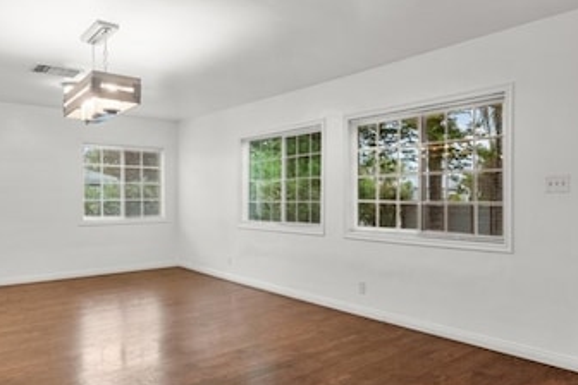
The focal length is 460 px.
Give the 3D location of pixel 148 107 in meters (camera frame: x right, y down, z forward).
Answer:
(-2.00, -1.28, 7.48)

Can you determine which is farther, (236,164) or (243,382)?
(236,164)

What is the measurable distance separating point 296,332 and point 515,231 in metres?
2.19

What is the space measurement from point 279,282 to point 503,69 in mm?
3867

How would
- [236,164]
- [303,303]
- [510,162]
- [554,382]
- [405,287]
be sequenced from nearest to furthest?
[554,382] → [510,162] → [405,287] → [303,303] → [236,164]

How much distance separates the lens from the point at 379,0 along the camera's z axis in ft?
10.1

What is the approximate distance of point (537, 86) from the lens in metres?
3.22

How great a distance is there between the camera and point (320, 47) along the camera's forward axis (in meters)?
4.14

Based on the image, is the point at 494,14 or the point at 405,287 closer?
the point at 494,14

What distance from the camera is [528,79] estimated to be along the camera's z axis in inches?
129

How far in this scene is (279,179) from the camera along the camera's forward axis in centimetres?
645

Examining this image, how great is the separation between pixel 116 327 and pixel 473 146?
12.5ft

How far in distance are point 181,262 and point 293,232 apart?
3455mm

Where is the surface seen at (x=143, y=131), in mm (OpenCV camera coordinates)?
(-2349, -1039, 8459)

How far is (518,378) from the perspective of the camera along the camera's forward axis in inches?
115

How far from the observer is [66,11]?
364 centimetres

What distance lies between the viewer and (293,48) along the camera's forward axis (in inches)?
167

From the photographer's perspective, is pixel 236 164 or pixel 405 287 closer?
pixel 405 287

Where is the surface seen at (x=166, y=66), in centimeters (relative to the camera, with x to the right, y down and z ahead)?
(-118, -129, 501)

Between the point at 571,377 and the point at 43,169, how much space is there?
24.5 ft

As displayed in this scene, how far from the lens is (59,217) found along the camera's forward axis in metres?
7.78

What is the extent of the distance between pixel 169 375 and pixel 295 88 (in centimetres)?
359

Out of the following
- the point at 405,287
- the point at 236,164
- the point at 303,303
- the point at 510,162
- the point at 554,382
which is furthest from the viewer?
the point at 236,164
